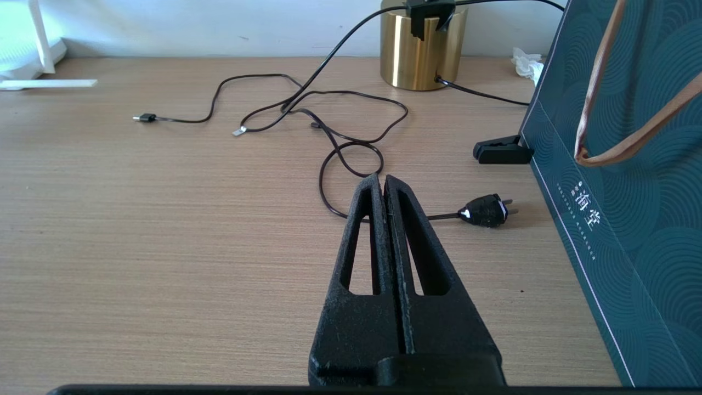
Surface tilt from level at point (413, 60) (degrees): 88 deg
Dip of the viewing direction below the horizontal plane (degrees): 47 deg
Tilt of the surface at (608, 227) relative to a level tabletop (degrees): 90 deg
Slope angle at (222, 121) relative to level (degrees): 0 deg
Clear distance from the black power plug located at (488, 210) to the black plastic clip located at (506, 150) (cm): 6.4 cm
